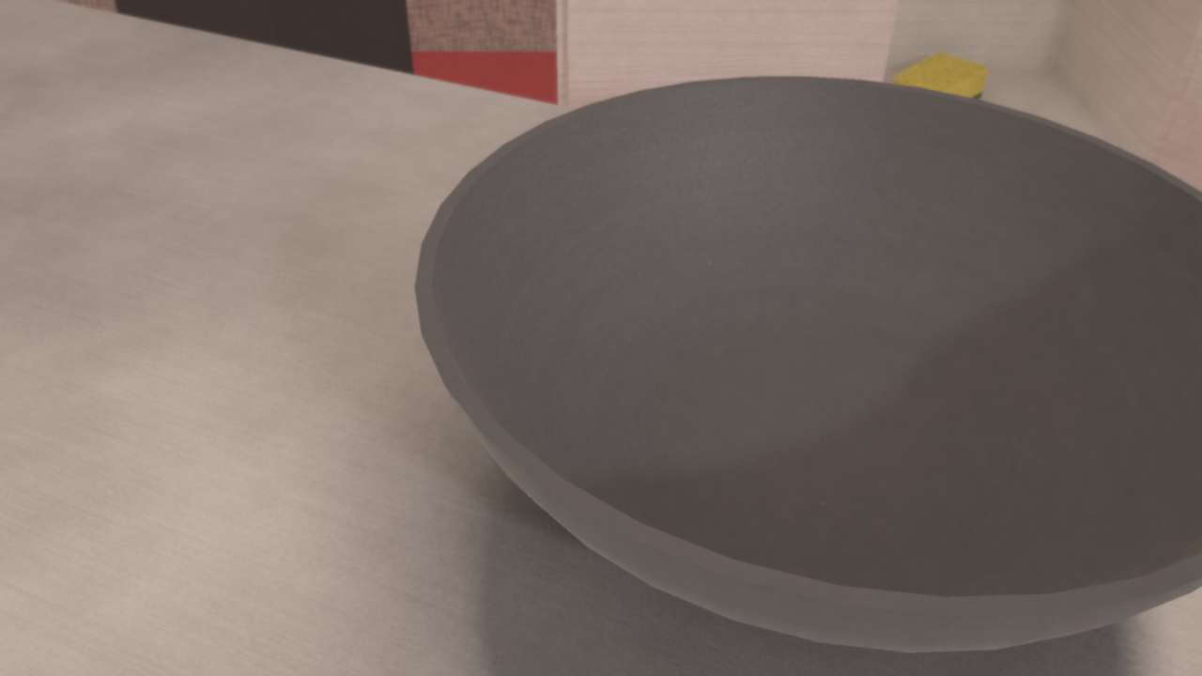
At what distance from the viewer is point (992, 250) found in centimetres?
24.4

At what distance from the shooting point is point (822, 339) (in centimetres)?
24.4

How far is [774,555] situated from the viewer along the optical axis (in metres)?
0.192

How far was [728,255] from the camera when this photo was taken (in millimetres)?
255

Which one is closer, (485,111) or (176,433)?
(176,433)

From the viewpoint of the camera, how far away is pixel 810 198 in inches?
10.19

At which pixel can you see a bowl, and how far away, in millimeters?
(838, 356), 239 millimeters

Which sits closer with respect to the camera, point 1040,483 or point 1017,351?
point 1040,483

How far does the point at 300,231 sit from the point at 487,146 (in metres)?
0.069

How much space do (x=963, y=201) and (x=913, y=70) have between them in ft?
2.949

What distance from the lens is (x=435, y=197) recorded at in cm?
30.1

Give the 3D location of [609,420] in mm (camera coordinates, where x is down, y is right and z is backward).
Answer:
(17, 2, -218)

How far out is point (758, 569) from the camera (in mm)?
135

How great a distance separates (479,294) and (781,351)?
0.074 m

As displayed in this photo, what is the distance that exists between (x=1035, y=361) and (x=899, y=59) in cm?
101.3

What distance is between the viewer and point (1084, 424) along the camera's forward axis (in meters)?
0.212

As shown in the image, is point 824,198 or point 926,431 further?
point 824,198

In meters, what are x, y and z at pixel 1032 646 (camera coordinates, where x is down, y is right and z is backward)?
(0.054, 0.075, -0.182)
